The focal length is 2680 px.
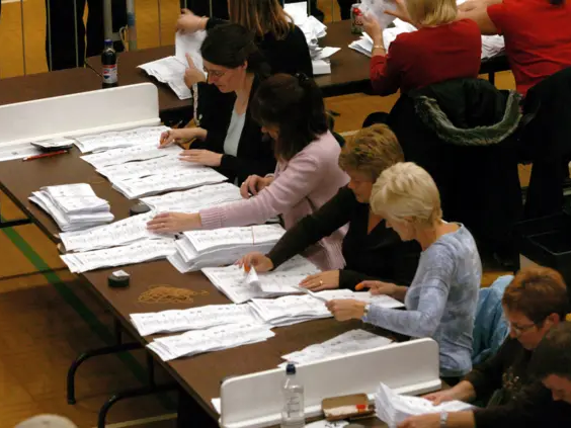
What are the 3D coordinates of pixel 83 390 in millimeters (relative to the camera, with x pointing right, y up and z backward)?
(-849, -740, -11254)

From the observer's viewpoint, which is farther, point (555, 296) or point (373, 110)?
point (373, 110)

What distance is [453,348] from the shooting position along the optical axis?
8.75m

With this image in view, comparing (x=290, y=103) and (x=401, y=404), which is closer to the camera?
(x=401, y=404)

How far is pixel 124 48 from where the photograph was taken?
1818 cm

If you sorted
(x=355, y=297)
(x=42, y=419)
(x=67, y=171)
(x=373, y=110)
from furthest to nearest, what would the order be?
(x=373, y=110) > (x=67, y=171) > (x=355, y=297) > (x=42, y=419)

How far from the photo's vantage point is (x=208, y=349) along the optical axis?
8.58m

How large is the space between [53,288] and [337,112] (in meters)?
4.87

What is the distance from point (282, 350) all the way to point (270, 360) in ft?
0.44

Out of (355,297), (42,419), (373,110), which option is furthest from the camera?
(373,110)

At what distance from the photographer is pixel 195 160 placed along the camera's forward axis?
11.6 metres

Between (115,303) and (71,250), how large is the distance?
0.86m

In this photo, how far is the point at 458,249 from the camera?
854 centimetres

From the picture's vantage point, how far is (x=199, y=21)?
44.2ft

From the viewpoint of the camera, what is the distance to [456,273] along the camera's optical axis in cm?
858

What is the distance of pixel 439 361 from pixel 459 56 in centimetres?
389

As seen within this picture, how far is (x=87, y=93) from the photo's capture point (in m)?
12.5

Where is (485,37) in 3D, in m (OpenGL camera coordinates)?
(1.05, 0.93, -14.07)

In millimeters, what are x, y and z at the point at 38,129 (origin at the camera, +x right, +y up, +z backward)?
(-1144, 394, -12428)

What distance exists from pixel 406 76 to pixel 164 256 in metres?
2.89

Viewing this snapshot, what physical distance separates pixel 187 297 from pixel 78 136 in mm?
3310

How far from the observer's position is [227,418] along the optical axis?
306 inches

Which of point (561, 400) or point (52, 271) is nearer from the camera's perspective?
point (561, 400)
